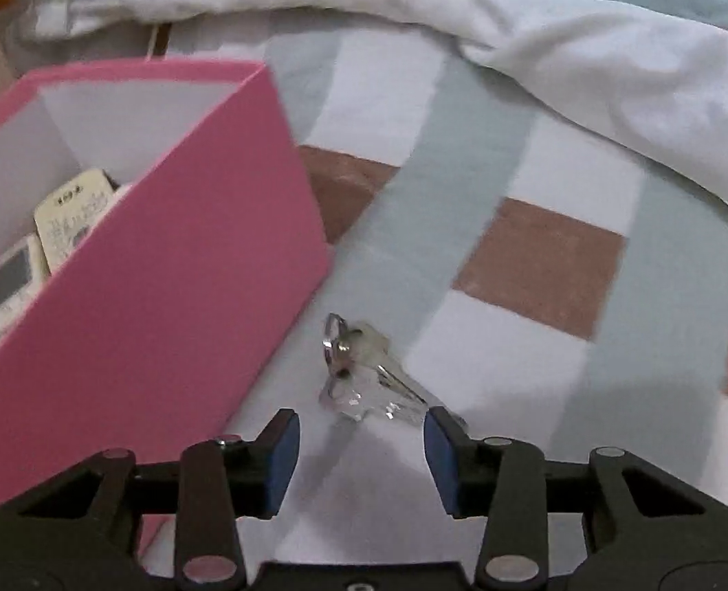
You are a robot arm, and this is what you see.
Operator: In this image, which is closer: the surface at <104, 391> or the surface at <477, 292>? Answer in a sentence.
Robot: In the comparison between the surface at <104, 391> and the surface at <477, 292>, the closer to the camera is the surface at <104, 391>.
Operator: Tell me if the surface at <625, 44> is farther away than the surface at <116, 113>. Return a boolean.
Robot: False
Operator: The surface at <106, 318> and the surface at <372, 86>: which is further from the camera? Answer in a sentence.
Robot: In this photo, of the surface at <106, 318> and the surface at <372, 86>, the more distant one is the surface at <372, 86>.
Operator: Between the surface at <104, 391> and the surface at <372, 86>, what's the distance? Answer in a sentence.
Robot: The surface at <104, 391> and the surface at <372, 86> sit about 244 millimetres from each other.
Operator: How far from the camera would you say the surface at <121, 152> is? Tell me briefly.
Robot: The camera depth at the surface at <121, 152> is 255 millimetres.
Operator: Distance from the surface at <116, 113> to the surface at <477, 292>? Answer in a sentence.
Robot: Between the surface at <477, 292> and the surface at <116, 113>, the distance is 202 millimetres.
